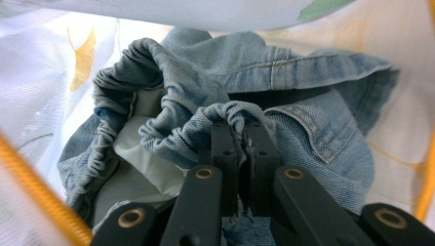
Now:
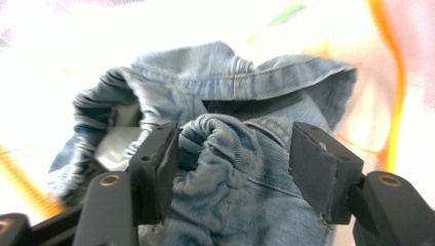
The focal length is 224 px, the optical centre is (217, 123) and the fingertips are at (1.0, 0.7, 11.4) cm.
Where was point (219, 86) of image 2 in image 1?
[251, 76]
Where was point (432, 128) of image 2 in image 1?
out of view
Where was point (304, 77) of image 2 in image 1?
[349, 69]
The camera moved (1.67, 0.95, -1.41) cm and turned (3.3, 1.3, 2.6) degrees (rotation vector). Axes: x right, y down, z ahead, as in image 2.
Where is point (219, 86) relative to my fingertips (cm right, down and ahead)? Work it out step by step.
In image 1: (251, 76)
Lens distortion: small
Corrected for the turn = (251, 76) rotated by (-3.3, -1.3, -2.6) degrees = (244, 88)
Shift in x = 244 − 219 = 25 px
Pixels from centre = 244 − 217 = 27 px
Depth = (focal length × move right − pixels from centre × move ahead) / shift = (224 × 1.67 − 27 × (-1.41)) / 25 = (374.08 − (-38.07)) / 25 = 412.15 / 25 = 16.5 cm
Right of the camera = (x − centre x) × depth / focal length = (219 − 217) × 16.5 / 224 = 0.1 cm
Down from the camera = (y − centre y) × depth / focal length = (86 − 123) × 16.5 / 224 = -2.7 cm
Offset = (right, down, depth) − fingertips = (0.1, -2.7, 16.5) − (1.0, 0.7, 11.4) = (-0.9, -3.4, 5.1) cm
If I closed now, would that point be between the fingertips? no
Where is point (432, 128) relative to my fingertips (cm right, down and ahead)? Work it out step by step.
In image 1: out of view, so can't triangulate
Depth by eye ≈ 16.8 cm
Right of the camera ≈ 16.3 cm
Down from the camera ≈ 0.4 cm
Offset = (right, down, depth) − fingertips = (16.3, 0.4, 16.8) − (1.0, 0.7, 11.4) = (15.3, -0.3, 5.4) cm
If I closed now, would that point be between the fingertips? no
